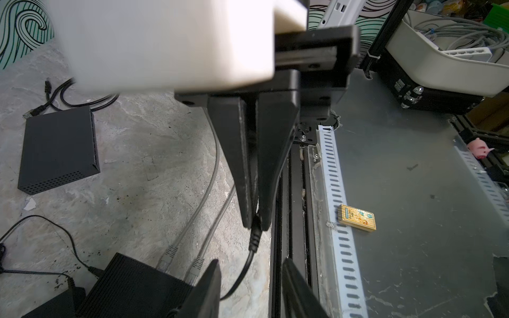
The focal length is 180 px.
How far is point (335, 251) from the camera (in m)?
0.298
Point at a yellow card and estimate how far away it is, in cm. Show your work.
Pixel: (356, 219)
Endpoints: (337, 212), (375, 223)
Size in pixels = √((375 - 337)² + (223 - 212)²) = 40 px
Physical size ≈ 6.7 cm
Distance from the camera = focal length · physical size / size in pixels = 180 · 6.7 / 40 = 30.1 cm
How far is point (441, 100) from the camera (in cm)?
50.3
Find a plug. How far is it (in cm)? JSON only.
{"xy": [254, 236], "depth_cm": 11.5}
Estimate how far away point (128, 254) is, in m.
0.267
